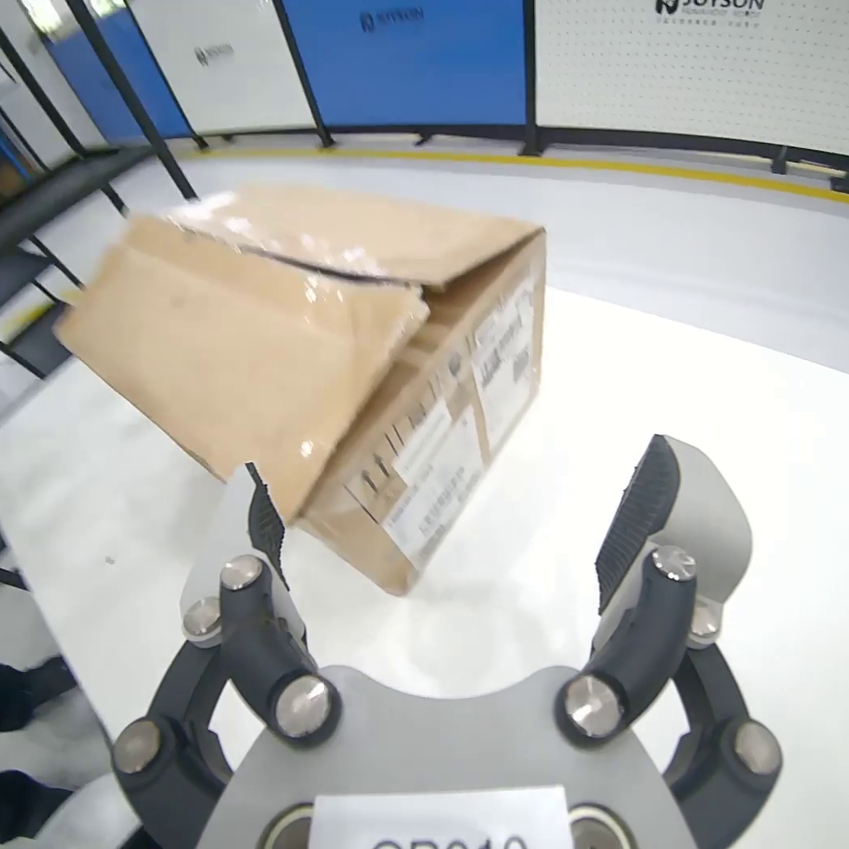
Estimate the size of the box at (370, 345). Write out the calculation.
Actual span ~ 31.5 cm
Edges: (170, 210), (506, 437)
Span in the image = sqrt((506 - 170)**2 + (437 - 210)**2) = 405 px
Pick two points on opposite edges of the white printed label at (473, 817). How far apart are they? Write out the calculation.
Actual span ~ 3.1 cm
Edges: (313, 817), (567, 817)
Span in the image = 567 - 313 = 254 px
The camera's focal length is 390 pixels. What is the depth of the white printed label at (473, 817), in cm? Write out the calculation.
Distance = focal length * actual span / span in the image = 390 * 3.1 / 254 = 4.8 cm
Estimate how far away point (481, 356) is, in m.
0.248
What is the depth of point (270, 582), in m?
0.078
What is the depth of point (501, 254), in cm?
23.8
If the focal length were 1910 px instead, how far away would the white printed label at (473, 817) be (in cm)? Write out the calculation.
Distance = focal length * actual span / span in the image = 1910 * 3.1 / 254 = 23.3 cm
